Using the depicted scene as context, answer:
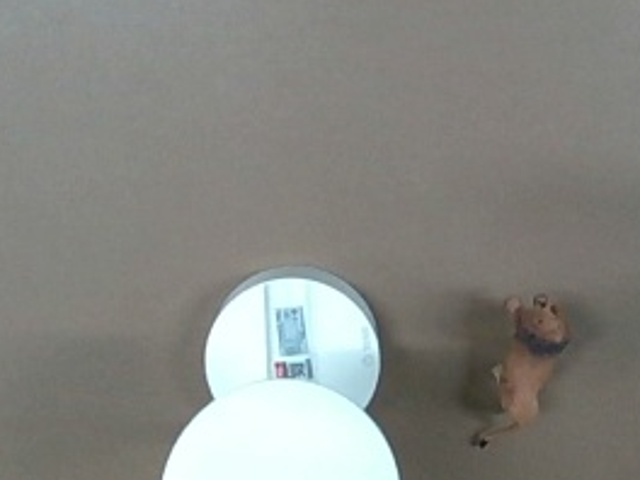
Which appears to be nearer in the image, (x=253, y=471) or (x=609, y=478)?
(x=253, y=471)

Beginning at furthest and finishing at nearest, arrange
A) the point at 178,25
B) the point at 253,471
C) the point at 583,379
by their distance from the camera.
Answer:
the point at 583,379 > the point at 178,25 > the point at 253,471

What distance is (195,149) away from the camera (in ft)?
2.116

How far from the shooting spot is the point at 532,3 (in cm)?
62.0

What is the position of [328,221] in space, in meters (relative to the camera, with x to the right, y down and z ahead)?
(0.007, -0.013, 0.653)

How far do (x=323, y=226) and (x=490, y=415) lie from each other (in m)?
0.184

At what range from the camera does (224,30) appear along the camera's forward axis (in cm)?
62.8

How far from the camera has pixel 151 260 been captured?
661 millimetres

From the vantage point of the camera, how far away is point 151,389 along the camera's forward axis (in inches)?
26.76

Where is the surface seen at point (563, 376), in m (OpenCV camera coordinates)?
(0.176, 0.099, 0.672)

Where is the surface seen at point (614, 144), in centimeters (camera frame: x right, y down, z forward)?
(20.4, -6.6, 63.8)

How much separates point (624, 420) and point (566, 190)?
0.177m

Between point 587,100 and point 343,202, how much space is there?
18.2 centimetres

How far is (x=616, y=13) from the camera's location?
0.620 m

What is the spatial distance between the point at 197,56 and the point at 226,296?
167 millimetres

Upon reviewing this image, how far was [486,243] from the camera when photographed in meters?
0.654

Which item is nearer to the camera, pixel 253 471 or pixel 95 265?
pixel 253 471

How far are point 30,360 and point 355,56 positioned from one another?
31.2cm

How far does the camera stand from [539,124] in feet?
2.088

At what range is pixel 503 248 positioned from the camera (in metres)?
0.654

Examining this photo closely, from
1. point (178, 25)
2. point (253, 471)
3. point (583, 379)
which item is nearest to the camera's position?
point (253, 471)

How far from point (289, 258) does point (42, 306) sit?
0.578 feet
